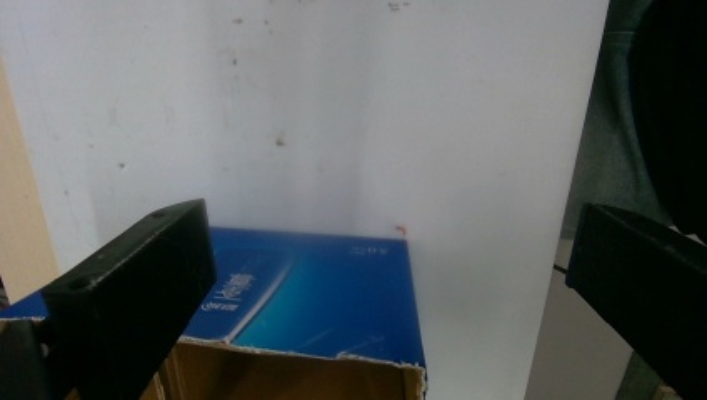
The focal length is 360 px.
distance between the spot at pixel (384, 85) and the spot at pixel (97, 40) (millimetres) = 246
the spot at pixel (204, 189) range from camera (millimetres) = 341
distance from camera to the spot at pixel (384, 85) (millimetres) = 301
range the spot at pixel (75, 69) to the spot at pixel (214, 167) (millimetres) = 144
